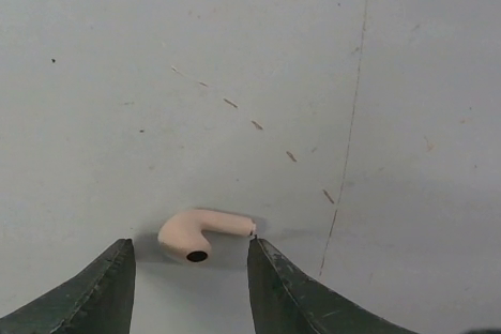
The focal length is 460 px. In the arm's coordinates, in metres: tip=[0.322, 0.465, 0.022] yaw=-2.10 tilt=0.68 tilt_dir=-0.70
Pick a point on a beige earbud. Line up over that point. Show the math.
Beige earbud: at (183, 241)
Spot straight below the gripper: (190, 246)
Gap right in the picture ≈ -0.002 m
Gap up in the picture ≈ 0.001 m
Picture right, in the arm's axes = (cos(yaw), sin(yaw)) = (cos(-2.10), sin(-2.10)) = (-0.505, -0.863)
Picture up, in the arm's axes = (-sin(yaw), cos(yaw)) = (0.863, -0.505)
Move = gap right × picture right + gap up × picture up = -0.002 × (-0.505, -0.863) + 0.001 × (0.863, -0.505) = (0.002, 0.001) m
New position = tip + move = (0.322, 0.465) + (0.002, 0.001) = (0.324, 0.466) m
Distance to move = √(0.002² + 0.001²) = 0.002 m
Lined up before the move (within 0.02 m)? 0.002 < 0.02, so yes
